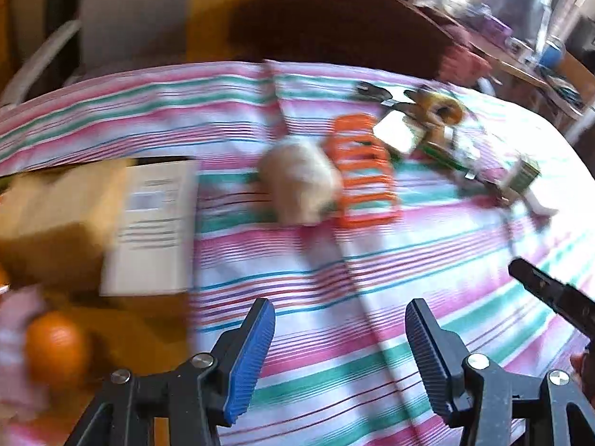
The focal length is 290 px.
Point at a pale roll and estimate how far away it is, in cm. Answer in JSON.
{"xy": [298, 182], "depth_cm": 21.7}
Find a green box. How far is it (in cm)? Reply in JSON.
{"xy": [521, 175], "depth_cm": 31.9}
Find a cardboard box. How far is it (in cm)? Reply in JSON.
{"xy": [89, 222], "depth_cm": 11.8}
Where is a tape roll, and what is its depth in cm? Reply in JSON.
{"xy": [435, 106], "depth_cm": 34.2}
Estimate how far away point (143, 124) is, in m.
0.25
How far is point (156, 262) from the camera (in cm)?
13.8
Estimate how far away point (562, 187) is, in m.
0.47
